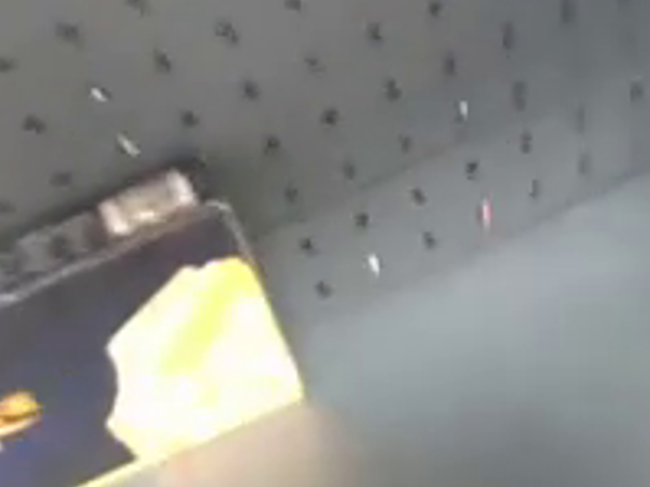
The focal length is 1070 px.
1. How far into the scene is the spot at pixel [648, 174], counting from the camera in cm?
46.7
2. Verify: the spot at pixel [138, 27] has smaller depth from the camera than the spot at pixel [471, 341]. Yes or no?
yes
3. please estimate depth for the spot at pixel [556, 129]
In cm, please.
43.4
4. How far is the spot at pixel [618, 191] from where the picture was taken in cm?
46.3
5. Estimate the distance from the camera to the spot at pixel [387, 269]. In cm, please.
44.2
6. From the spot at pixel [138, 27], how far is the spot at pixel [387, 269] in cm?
15.3
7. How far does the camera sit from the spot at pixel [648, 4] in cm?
41.6
